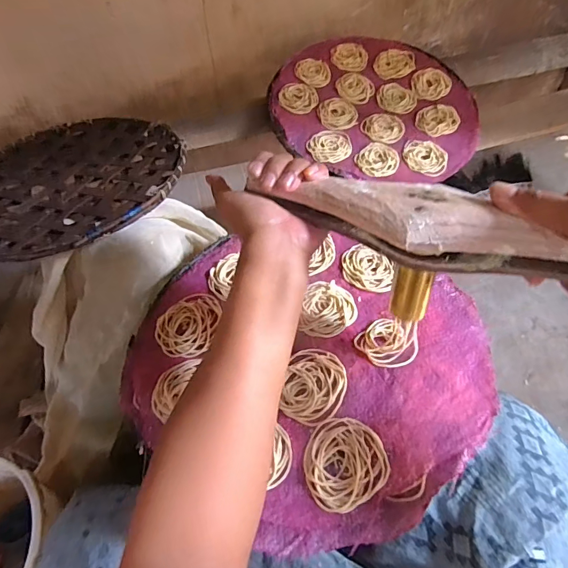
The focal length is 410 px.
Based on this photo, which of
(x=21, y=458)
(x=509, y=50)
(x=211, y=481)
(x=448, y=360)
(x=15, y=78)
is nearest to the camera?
(x=211, y=481)

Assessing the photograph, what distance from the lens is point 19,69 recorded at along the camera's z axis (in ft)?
2.849

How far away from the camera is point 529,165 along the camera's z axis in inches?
44.38

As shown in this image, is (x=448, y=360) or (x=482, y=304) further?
(x=482, y=304)

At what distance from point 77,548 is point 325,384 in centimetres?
28.8

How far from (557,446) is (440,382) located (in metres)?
0.174

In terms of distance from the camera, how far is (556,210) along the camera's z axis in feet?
0.836

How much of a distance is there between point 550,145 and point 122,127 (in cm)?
113.0

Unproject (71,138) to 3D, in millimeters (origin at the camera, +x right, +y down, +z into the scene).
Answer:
(-360, -247, 690)

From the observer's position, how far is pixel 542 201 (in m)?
0.261

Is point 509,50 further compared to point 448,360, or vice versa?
point 509,50

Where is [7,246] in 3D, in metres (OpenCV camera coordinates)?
(-0.334, -0.046, 0.491)

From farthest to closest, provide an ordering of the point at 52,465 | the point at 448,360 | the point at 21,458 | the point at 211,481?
the point at 21,458, the point at 52,465, the point at 448,360, the point at 211,481

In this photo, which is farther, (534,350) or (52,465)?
(534,350)

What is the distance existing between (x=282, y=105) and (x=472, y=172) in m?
0.688

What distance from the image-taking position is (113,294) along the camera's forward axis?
526mm

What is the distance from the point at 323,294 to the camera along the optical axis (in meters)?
0.470

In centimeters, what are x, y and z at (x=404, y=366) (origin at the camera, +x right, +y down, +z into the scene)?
(11.7, 8.0, 40.5)

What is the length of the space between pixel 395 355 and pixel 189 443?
0.227 meters

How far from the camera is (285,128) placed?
0.691 metres

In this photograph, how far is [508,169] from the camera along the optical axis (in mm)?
1132

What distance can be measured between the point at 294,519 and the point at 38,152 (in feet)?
2.198

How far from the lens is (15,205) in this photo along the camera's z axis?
56.9 centimetres
